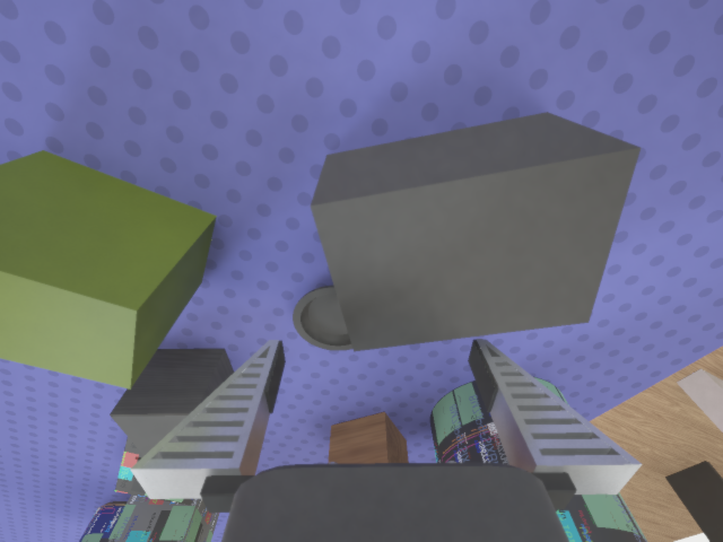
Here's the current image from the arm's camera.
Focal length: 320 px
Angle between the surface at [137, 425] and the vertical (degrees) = 90
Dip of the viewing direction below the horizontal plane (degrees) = 55
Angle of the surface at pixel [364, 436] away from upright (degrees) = 0
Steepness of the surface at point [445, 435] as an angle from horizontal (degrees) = 89
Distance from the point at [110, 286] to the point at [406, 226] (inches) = 4
